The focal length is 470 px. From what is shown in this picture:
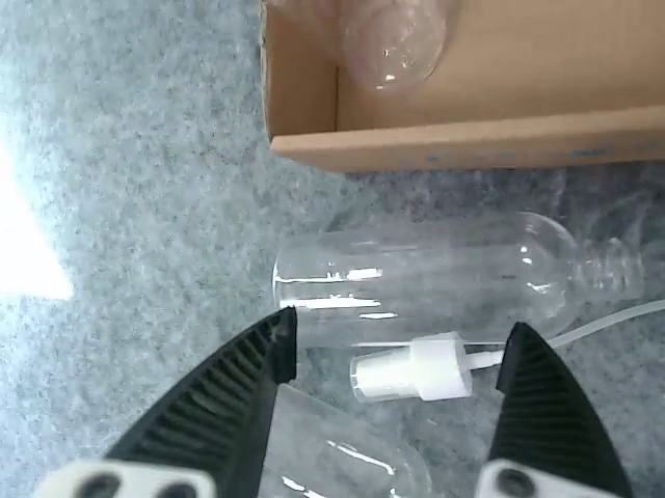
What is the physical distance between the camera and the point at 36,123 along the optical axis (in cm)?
27.5

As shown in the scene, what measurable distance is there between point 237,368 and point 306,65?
118 mm

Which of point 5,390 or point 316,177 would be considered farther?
point 5,390

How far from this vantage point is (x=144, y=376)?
0.24 meters

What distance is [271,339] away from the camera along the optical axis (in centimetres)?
11.6

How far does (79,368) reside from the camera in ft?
0.83

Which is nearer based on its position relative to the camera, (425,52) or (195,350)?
(425,52)

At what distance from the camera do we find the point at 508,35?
173 millimetres

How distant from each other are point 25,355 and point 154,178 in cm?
13.5

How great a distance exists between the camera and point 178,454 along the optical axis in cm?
7.7

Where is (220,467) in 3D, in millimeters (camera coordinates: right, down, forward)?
(-20, 35, 77)

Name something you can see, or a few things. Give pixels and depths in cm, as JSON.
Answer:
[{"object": "bare bottle", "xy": [426, 275], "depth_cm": 18.3}]

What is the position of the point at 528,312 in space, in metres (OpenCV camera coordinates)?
(0.066, 0.022, 0.168)

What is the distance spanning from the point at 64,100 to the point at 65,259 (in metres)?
0.09

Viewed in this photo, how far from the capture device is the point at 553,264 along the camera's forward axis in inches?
6.52

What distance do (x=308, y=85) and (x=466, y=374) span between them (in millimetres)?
119

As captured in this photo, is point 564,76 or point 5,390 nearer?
point 564,76

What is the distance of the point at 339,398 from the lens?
19.5cm
